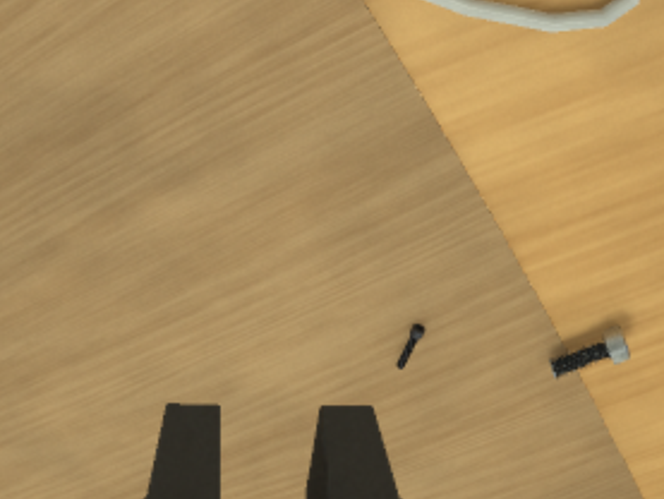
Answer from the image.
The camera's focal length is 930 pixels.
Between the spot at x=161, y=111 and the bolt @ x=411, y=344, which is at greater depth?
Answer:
bolt @ x=411, y=344
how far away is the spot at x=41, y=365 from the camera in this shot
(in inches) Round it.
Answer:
12
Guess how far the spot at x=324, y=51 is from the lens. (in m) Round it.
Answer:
0.23
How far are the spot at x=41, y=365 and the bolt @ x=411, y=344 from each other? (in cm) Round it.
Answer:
12
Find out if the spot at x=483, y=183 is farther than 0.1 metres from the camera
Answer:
yes
